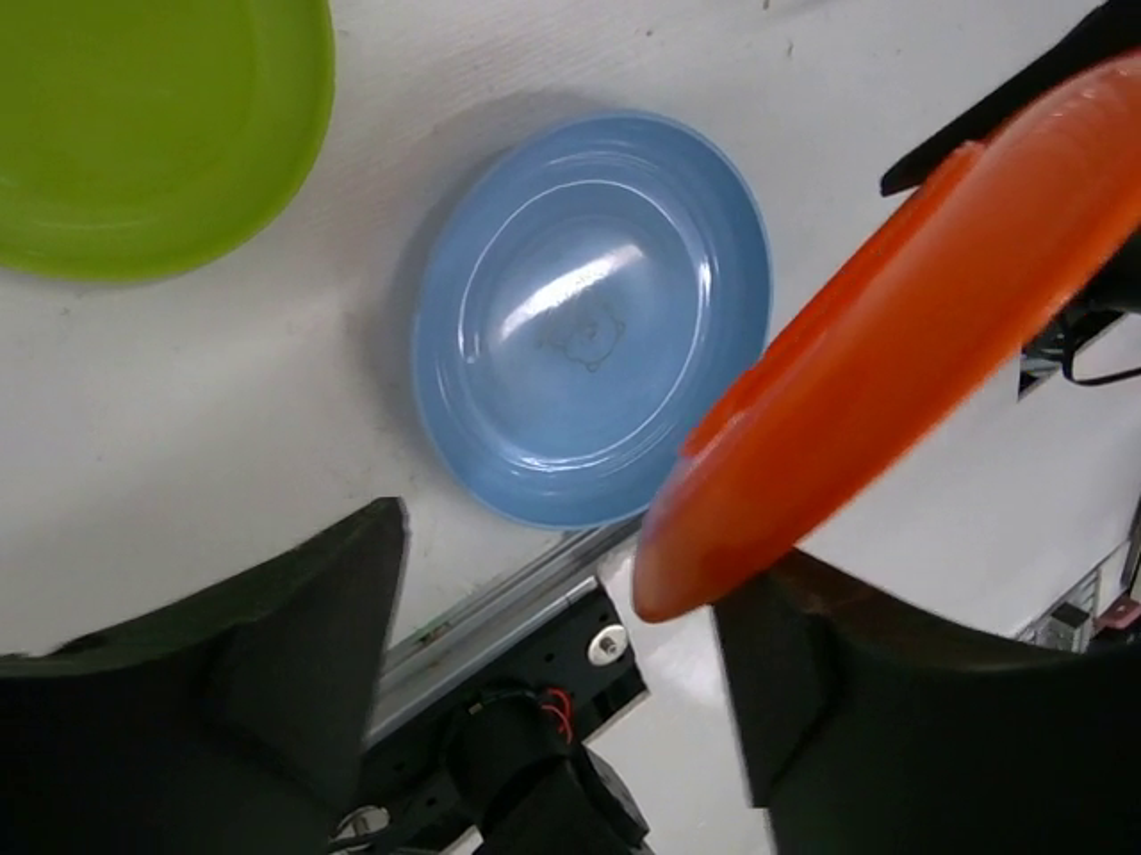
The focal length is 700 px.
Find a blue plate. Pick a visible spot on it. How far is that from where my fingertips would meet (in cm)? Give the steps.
Where the fingertips would meet: pixel (548, 513), depth ≈ 14.9 cm
Blue plate: pixel (596, 301), depth ≈ 34.0 cm
Ahead = object depth - fingertip depth = 34.0 - 14.9 = 19.1 cm
Right of the fingertips ≈ 1.6 cm
Down from the fingertips ≈ -8.2 cm
Straight-line distance = √(ahead² + right² + down²) = √(19.1² + 1.6² + (-8.2)²) = 20.8 cm
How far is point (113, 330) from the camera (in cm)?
24.5
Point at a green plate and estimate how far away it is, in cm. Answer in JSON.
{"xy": [164, 123], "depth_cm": 22.7}
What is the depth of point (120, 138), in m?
0.223
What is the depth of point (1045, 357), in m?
0.589
